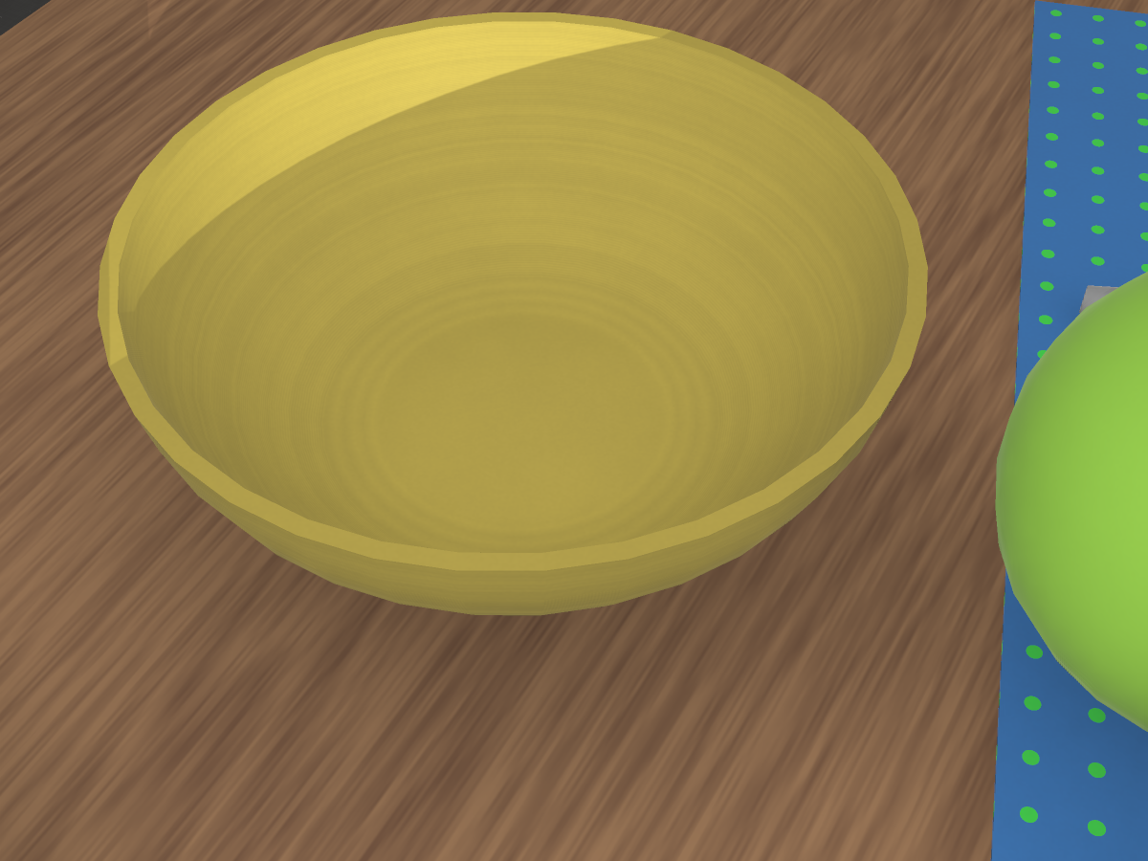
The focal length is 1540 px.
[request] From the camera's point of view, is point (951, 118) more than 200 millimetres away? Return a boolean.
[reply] True
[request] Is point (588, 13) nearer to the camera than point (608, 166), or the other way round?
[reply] Point (608, 166) is in front.
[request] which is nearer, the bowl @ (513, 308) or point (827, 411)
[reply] Point (827, 411) sits closer.
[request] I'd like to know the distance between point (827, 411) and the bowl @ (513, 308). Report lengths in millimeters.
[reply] It comes to 71 millimetres.
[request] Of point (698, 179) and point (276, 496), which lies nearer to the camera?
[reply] That would be point (276, 496).
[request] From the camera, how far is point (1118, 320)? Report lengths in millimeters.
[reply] Close to 214 millimetres.
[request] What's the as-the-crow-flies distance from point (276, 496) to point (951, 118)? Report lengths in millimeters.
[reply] Somewhere around 180 millimetres.
